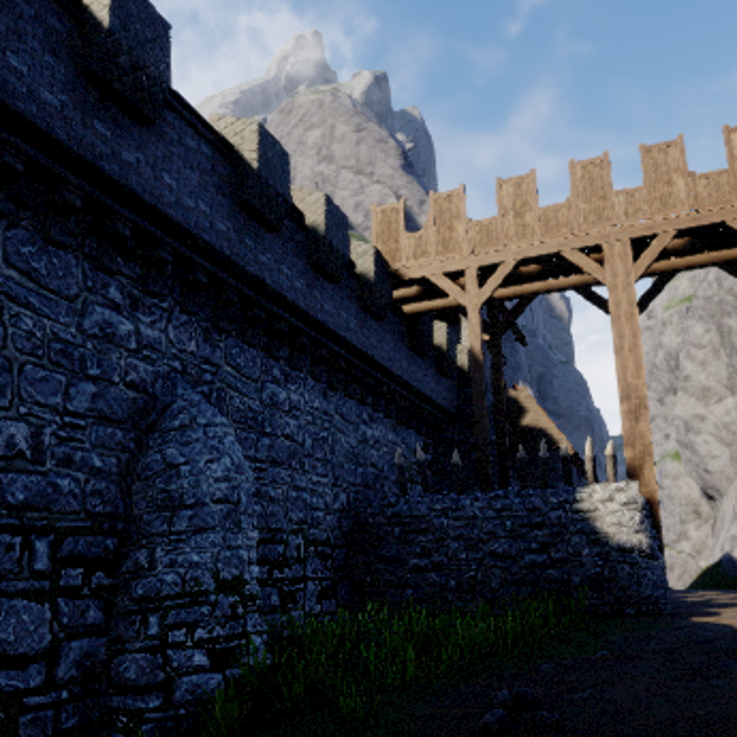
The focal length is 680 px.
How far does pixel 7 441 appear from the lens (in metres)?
9.13

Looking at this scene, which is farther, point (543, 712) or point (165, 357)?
point (165, 357)

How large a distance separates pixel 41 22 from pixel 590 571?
1461cm

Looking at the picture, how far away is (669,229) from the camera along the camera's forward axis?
1777 centimetres

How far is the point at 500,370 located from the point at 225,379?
1031 cm

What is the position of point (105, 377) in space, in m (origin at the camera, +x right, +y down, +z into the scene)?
(-4.07, 0.17, 10.92)

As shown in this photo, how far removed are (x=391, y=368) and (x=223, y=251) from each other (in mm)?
8899

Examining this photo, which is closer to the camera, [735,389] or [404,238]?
[404,238]

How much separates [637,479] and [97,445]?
40.7 ft

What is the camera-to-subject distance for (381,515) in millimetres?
18167

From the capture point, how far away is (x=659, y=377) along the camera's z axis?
74656mm

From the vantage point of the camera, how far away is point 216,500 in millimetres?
11101

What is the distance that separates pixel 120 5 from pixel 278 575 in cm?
1074

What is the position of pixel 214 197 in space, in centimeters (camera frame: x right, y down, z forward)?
(-292, -322, 1358)

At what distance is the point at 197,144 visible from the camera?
13.3m

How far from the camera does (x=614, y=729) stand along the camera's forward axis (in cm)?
738

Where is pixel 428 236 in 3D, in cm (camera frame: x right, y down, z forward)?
(181, -386, 2057)

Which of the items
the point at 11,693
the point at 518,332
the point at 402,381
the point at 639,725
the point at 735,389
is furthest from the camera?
the point at 735,389

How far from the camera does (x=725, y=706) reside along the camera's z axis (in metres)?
7.78

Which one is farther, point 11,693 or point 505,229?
point 505,229

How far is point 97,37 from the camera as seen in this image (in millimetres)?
10745

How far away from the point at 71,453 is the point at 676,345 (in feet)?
226

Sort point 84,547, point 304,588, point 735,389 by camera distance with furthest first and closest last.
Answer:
point 735,389 > point 304,588 > point 84,547
